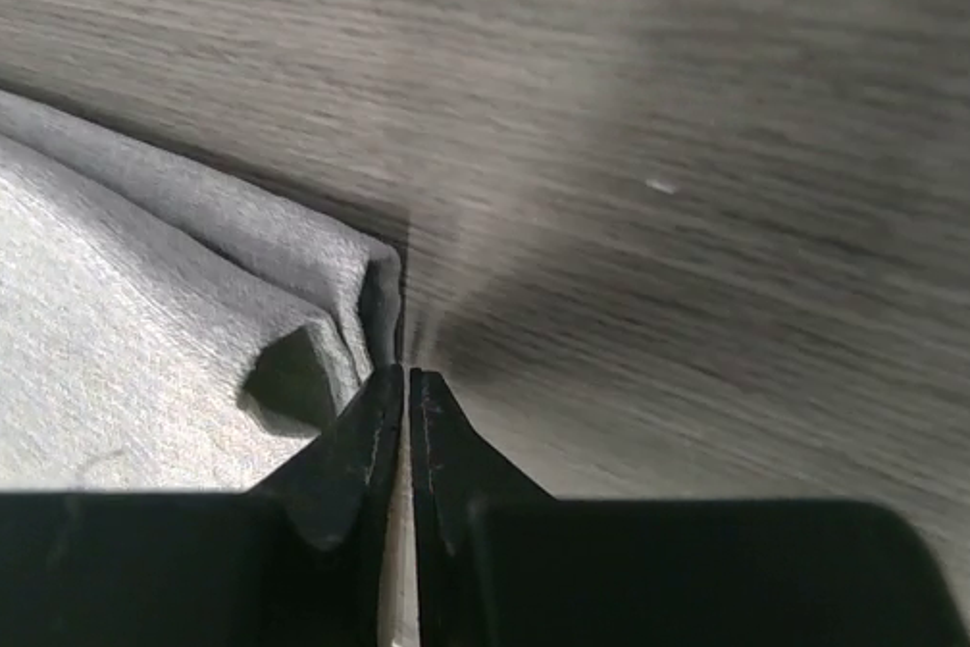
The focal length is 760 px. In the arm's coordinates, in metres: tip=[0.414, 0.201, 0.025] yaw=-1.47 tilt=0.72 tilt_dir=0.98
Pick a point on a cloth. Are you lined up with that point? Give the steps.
Cloth: at (99, 312)
Spot straight below the gripper: (428, 365)
Error right in the picture ≈ -0.104 m
Error up in the picture ≈ -0.015 m (measured in the arm's xy plane; from this camera angle, the point appears above the landing spot)
Picture right, in the arm's axes = (cos(yaw), sin(yaw)) = (cos(-1.47), sin(-1.47)) = (0.101, -0.995)
Picture up, in the arm's axes = (-sin(yaw), cos(yaw)) = (0.995, 0.101)
Move = error right · picture right + error up · picture up = -0.104 · (0.101, -0.995) + (-0.015) · (0.995, 0.101) = (-0.025, 0.102) m
New position = tip + move = (0.414, 0.201) + (-0.025, 0.102) = (0.389, 0.303) m
Distance to move = √((-0.025)² + 0.102²) = 0.105 m
Lined up (within 0.02 m)? 0.105 ≥ 0.02, so no
